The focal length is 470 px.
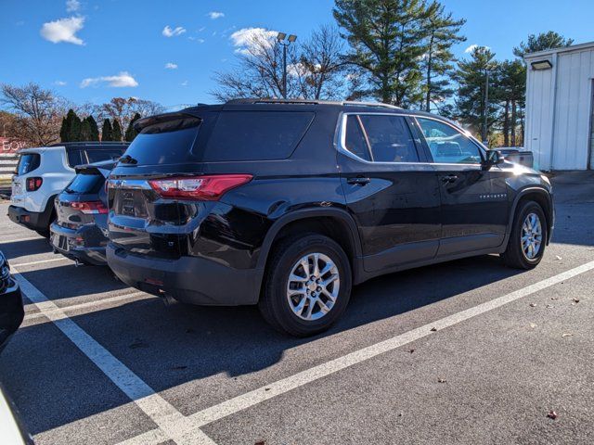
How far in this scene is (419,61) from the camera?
41125mm

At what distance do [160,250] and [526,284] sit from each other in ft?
13.2

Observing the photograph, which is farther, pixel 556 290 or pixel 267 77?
pixel 267 77

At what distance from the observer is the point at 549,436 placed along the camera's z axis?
2.49 meters

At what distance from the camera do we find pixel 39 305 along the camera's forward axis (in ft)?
16.6

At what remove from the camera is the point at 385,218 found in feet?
14.0

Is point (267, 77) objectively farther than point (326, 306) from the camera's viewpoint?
Yes

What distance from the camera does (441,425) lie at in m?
2.61

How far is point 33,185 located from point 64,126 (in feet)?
109

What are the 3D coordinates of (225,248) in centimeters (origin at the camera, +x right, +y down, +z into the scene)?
(-52, 19, 342)

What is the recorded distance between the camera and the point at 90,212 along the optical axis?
570 centimetres

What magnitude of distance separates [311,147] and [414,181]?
3.92ft

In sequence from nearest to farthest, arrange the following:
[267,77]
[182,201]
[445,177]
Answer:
[182,201]
[445,177]
[267,77]

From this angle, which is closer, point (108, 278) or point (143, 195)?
point (143, 195)

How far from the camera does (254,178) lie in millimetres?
3541

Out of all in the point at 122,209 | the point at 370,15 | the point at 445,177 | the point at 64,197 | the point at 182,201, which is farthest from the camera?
the point at 370,15

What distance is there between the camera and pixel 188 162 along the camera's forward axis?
3.44 m

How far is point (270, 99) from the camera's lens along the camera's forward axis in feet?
13.4

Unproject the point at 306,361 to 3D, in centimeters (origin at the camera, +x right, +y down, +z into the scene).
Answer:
(7, 102, 346)

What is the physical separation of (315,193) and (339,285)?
0.83 metres

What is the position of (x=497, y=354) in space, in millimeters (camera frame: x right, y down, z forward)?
(1487, 978, 3471)

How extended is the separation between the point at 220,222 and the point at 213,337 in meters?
1.16

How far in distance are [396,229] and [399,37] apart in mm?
37427
